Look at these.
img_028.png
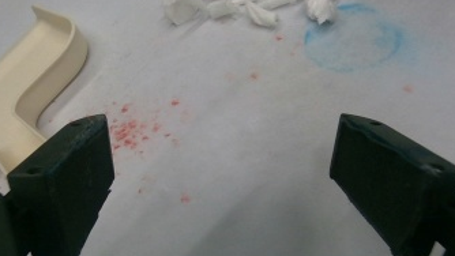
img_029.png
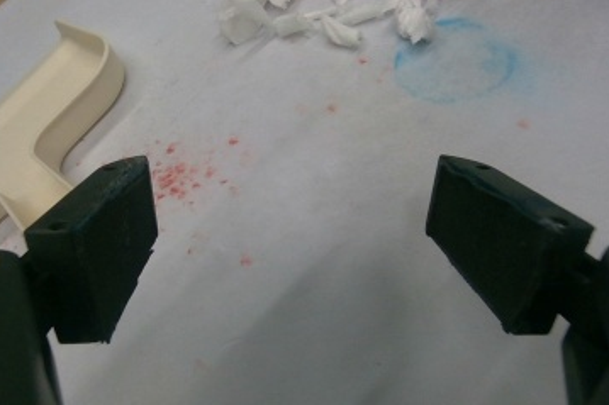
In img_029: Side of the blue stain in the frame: right.
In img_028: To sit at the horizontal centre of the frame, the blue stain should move left.
